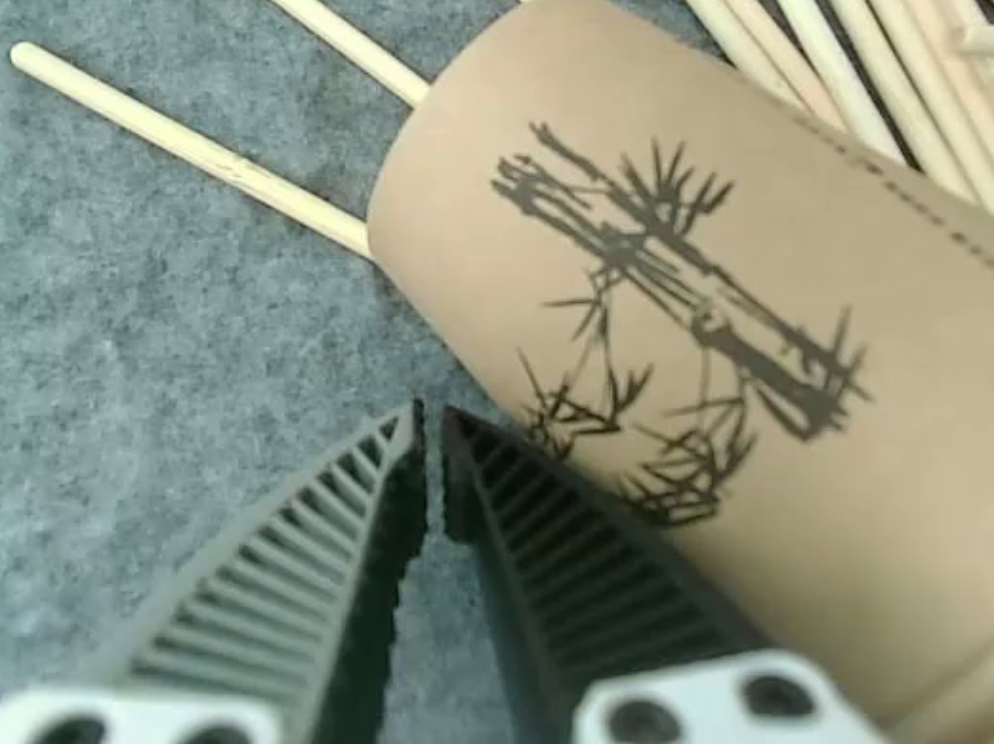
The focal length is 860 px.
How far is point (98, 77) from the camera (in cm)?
17.1
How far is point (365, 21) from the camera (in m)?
0.176
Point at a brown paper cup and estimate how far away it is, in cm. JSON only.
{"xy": [838, 380], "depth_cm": 8.9}
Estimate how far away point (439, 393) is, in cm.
15.5
